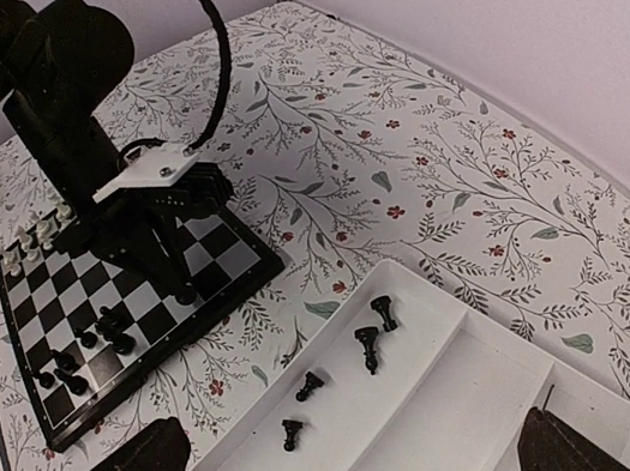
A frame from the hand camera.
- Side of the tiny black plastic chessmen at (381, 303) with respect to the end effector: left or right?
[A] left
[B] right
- [B]
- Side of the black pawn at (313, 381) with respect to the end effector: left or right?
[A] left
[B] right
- [A]
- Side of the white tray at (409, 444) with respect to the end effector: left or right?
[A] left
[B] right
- [B]
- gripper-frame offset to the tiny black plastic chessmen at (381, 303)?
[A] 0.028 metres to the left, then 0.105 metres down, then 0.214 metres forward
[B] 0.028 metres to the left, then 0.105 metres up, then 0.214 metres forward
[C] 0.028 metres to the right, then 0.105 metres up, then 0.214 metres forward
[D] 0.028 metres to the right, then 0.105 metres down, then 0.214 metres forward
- [D]
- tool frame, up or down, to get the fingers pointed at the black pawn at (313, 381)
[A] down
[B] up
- [A]
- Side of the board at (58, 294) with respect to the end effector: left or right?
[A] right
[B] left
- [B]
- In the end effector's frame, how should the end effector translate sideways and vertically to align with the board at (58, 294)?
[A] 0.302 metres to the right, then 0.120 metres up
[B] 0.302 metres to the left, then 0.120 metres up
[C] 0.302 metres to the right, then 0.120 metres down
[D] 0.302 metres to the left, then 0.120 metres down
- [D]
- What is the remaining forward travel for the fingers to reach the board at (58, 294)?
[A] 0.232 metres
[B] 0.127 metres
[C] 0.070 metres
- [A]
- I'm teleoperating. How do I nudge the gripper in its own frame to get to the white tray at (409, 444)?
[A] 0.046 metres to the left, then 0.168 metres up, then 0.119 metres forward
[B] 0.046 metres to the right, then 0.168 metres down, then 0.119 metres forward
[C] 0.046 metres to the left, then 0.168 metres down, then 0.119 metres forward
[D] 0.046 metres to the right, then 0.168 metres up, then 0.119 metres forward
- [B]
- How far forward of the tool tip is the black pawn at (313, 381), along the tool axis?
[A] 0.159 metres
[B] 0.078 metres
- [A]
